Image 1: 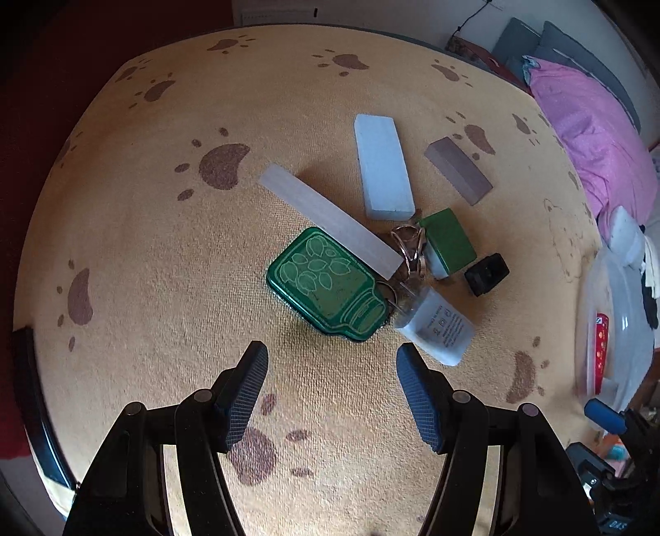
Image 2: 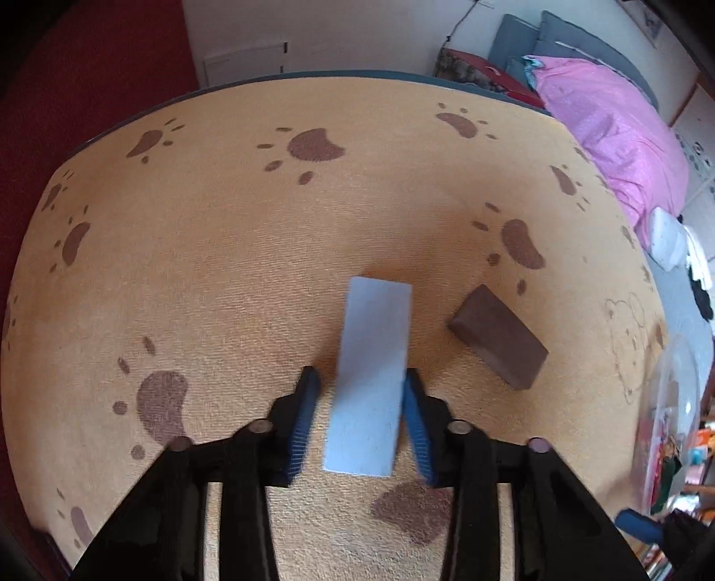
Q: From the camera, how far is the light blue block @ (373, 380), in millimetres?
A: Its depth is about 116 mm.
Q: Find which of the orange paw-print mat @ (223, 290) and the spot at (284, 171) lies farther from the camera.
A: I'd go with the spot at (284, 171).
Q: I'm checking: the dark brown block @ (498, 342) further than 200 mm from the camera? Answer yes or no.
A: no
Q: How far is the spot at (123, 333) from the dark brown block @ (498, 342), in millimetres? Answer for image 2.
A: About 213 mm, straight-line.
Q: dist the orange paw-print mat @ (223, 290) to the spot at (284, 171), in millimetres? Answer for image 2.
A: Somewhere around 90 mm.
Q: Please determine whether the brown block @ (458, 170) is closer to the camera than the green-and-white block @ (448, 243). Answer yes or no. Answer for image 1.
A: no
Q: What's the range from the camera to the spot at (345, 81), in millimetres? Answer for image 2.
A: Estimated at 219 mm.
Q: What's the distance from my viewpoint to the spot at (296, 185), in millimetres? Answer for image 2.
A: The depth is 162 mm.
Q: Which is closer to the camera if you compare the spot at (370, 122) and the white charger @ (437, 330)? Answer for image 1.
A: The closer one is the white charger @ (437, 330).
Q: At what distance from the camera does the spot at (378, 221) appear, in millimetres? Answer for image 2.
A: It's roughly 159 mm from the lens.
